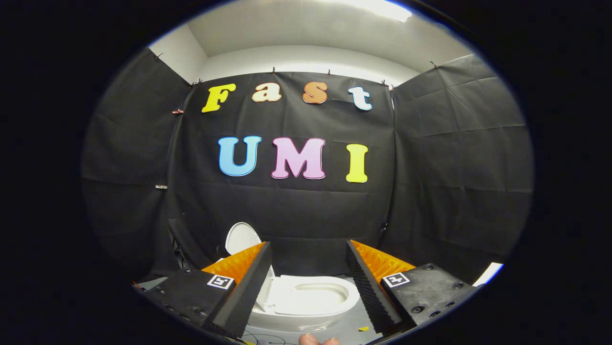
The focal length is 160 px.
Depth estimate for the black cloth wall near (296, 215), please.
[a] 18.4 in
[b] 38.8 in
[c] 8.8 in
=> [b] 38.8 in
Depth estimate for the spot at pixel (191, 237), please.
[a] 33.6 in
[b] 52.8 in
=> [a] 33.6 in
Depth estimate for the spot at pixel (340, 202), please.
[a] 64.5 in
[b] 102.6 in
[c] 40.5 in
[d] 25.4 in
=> [c] 40.5 in
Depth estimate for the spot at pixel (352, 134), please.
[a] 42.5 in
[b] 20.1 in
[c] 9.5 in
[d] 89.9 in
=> [a] 42.5 in
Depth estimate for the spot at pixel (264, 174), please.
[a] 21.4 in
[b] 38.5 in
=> [b] 38.5 in
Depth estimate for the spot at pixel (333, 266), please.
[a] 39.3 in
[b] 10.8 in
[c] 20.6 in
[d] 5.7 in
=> [a] 39.3 in
